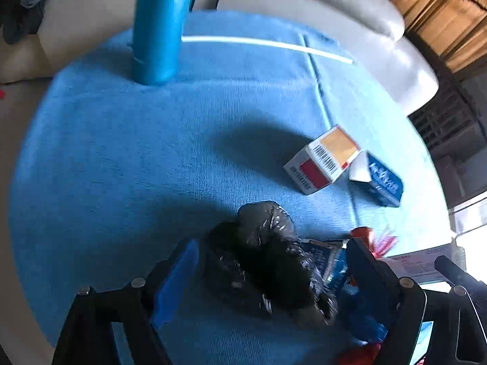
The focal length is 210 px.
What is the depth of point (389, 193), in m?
0.268
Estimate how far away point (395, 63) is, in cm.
55.3
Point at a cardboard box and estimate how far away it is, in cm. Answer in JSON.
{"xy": [322, 160], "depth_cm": 21.1}
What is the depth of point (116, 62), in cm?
20.1
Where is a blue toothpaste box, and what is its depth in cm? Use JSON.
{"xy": [375, 177], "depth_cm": 26.5}
